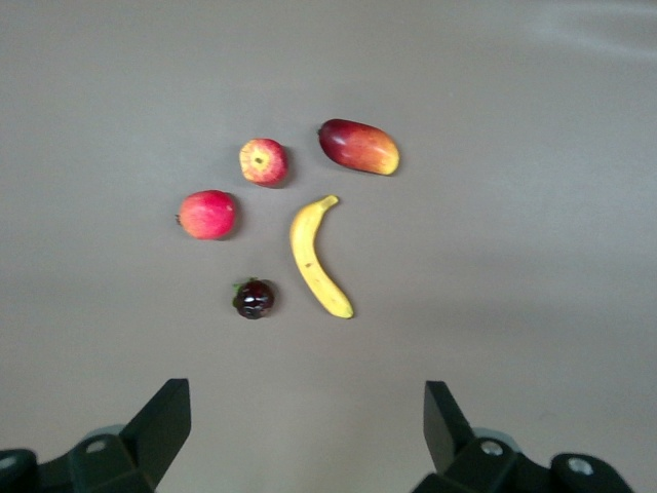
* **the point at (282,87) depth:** 0.603 metres
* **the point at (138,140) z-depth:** 0.625 metres
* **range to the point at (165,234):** 0.642 metres
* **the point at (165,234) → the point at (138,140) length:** 0.154 metres
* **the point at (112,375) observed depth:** 0.677 metres
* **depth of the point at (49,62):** 0.619 metres
